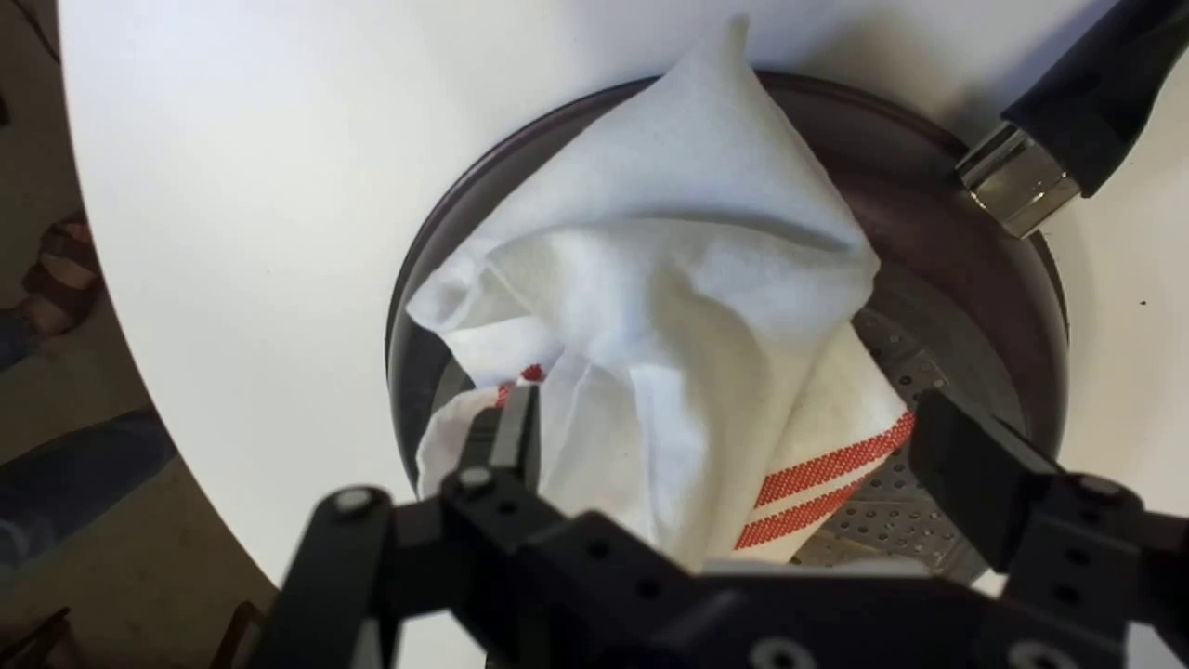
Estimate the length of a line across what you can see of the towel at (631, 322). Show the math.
Actual span ≈ 16.1 cm
Edges: (525, 181), (800, 545)
Span in pixels = √((800 − 525)² + (545 − 181)²) = 456 px
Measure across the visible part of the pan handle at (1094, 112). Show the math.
Actual span ≈ 3.5 cm
Edges: (1050, 68), (1130, 148)
Span in pixels = √((1130 − 1050)² + (148 − 68)²) = 113 px
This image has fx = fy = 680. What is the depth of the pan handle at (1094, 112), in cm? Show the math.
Depth = focal length × actual span ÷ span in pixels = 680 × 3.5 ÷ 113 = 21.1 cm
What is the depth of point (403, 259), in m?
0.315
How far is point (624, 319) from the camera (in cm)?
19.0
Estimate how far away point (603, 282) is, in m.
0.192
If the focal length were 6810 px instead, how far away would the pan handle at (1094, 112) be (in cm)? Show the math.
Depth = focal length × actual span ÷ span in pixels = 6810 × 3.5 ÷ 113 = 210.9 cm
